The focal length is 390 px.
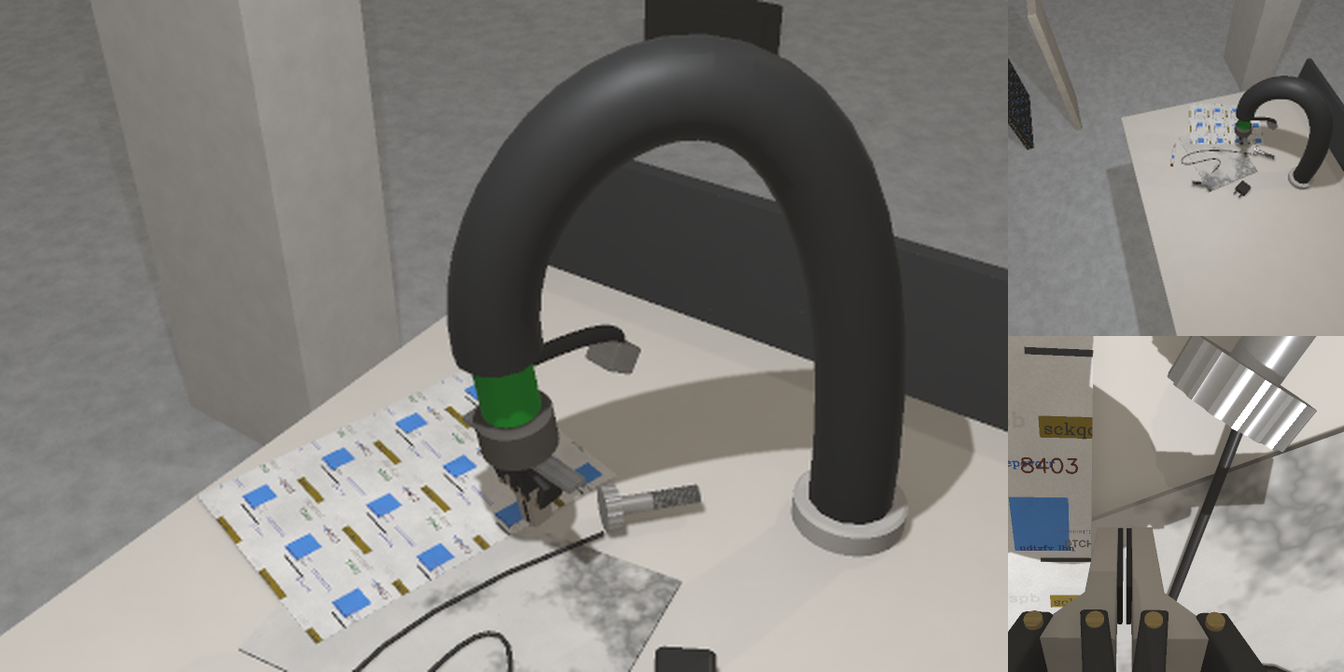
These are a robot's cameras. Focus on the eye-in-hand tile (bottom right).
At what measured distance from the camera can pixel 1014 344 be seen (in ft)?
0.350

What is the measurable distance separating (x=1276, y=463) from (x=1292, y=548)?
42 millimetres

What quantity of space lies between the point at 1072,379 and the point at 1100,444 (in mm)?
24

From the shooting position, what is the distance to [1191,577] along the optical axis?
167 mm

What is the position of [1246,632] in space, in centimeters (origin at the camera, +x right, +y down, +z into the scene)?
(3.3, 6.1, 19.1)

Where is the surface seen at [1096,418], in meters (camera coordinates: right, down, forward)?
(-0.026, -0.028, 0.126)

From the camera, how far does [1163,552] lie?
15.7 centimetres

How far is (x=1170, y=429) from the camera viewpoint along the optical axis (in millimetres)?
132

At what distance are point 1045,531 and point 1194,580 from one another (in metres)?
0.066

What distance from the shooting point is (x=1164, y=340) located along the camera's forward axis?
0.383 ft

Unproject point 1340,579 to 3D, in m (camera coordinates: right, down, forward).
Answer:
(0.070, 0.033, 0.181)

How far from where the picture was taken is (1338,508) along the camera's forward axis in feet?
0.523

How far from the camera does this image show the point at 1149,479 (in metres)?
0.141

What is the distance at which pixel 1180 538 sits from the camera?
0.154m

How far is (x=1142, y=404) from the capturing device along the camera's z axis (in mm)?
126

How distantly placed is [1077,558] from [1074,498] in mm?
28
